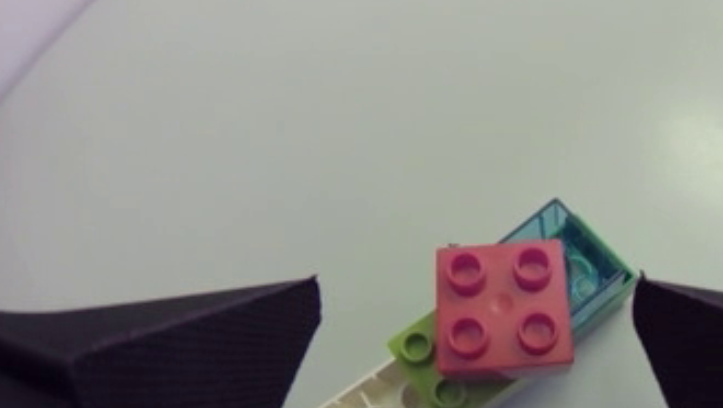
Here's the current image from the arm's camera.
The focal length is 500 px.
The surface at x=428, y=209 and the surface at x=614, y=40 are 12.5 centimetres apart.
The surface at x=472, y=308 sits 11.3 centimetres from the camera.
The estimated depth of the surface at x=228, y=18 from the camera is 33.9 centimetres.
